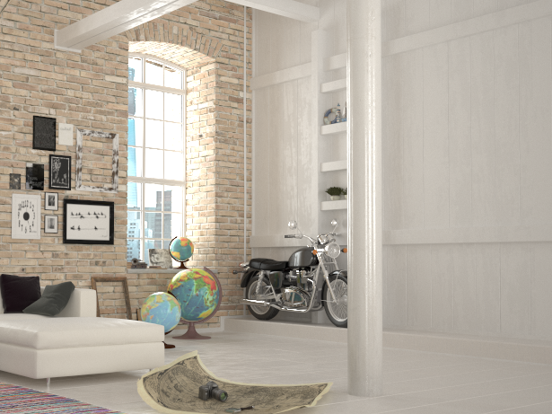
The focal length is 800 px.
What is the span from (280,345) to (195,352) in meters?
3.20

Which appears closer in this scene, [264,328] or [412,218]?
[412,218]

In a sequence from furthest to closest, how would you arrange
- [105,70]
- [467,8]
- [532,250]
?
[105,70], [467,8], [532,250]

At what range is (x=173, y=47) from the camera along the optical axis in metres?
10.7

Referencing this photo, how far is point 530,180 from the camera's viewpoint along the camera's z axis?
8.48 meters

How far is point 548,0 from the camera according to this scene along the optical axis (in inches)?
330

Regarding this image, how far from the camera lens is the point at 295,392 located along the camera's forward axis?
18.1 feet

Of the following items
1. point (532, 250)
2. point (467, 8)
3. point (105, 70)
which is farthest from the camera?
point (105, 70)

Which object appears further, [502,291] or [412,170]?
[412,170]

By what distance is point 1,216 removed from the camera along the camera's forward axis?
28.5 ft

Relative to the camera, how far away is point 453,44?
30.2 feet

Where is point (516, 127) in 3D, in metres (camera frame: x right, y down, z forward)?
(2.44, -0.81, 8.63)

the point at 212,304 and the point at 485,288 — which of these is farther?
the point at 212,304

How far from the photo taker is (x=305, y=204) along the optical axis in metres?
10.7

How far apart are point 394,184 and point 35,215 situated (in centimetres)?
421

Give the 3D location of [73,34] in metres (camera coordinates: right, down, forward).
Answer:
(-2.32, -1.98, 9.02)

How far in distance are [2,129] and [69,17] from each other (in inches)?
66.1

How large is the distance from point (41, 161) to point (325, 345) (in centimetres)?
390

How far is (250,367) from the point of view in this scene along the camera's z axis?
23.0 ft

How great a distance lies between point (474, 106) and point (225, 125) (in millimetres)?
3527

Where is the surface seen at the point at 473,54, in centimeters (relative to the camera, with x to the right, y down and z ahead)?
(210, -164, 904)

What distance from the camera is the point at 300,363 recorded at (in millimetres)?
7424

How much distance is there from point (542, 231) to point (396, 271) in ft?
6.07
